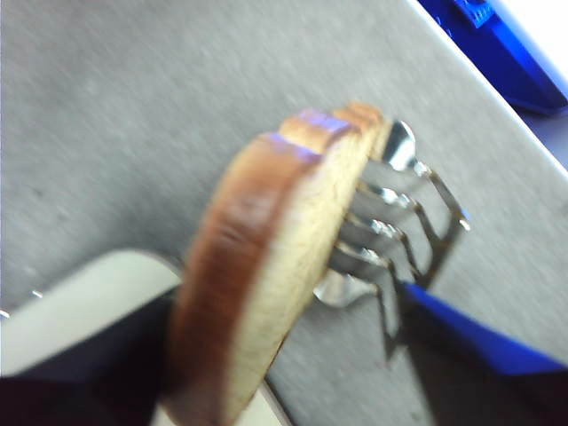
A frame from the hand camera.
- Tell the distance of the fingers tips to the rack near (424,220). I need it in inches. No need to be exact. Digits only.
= 5
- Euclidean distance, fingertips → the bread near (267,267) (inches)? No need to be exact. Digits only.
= 2
